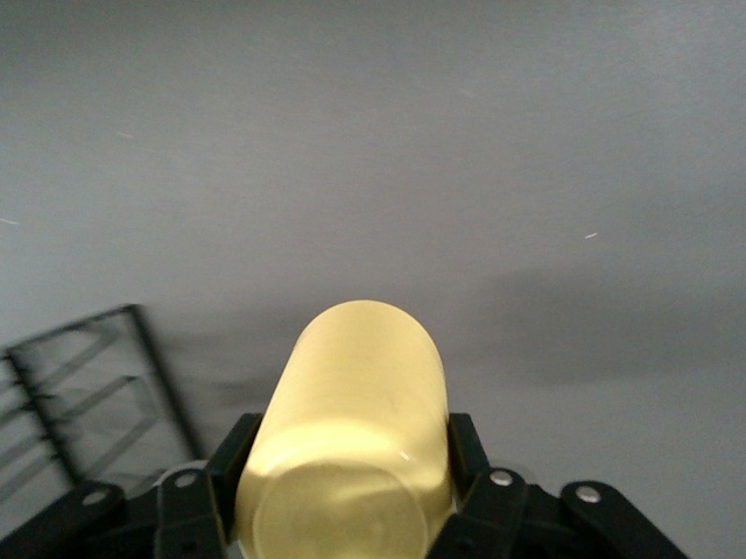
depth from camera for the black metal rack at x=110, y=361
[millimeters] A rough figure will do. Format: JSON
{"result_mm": 378}

